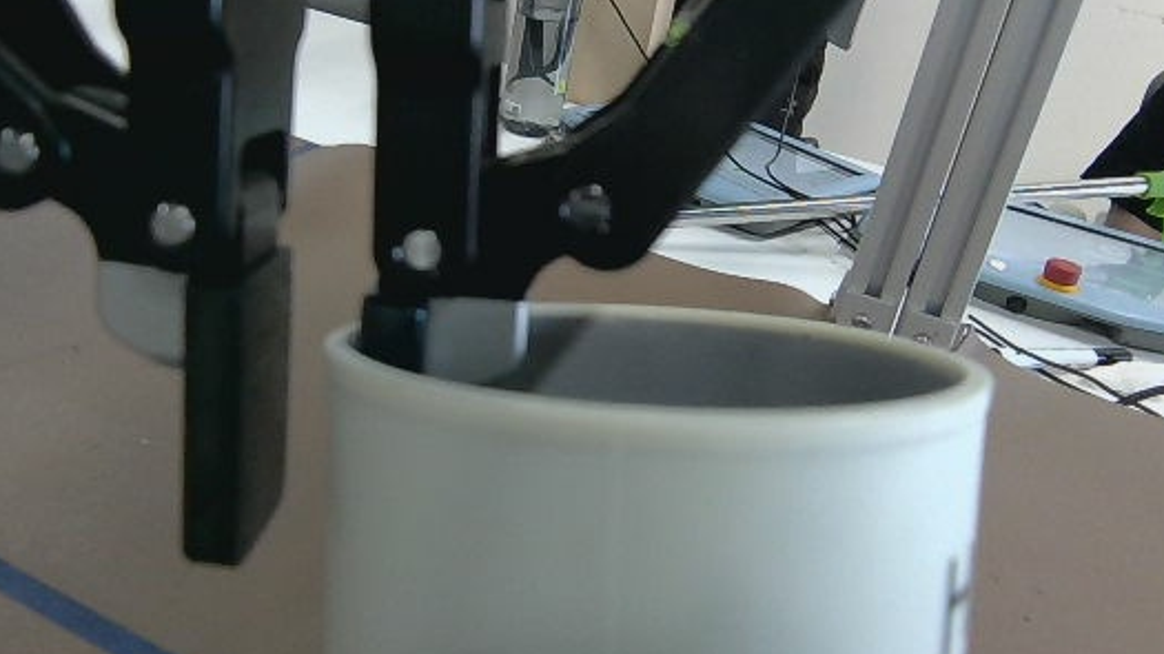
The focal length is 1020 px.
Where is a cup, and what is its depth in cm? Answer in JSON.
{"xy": [664, 557], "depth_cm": 9.7}
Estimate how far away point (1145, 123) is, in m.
1.41
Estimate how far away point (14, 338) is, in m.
0.45
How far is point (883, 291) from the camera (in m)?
0.56
